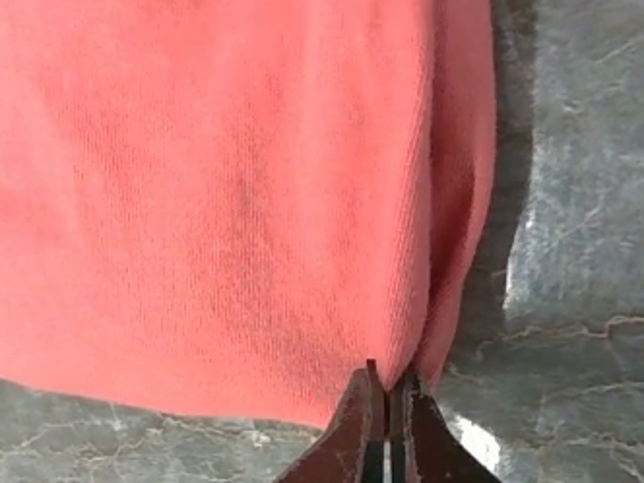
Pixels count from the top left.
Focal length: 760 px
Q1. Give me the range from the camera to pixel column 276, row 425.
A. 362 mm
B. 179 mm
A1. B

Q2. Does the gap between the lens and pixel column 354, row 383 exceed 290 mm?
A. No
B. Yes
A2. A

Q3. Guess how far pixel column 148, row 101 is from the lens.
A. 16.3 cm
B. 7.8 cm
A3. A

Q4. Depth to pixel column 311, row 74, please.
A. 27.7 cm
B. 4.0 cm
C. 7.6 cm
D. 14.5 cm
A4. D

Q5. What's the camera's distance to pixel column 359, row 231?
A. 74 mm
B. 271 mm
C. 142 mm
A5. C

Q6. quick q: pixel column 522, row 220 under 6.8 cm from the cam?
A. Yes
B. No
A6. B

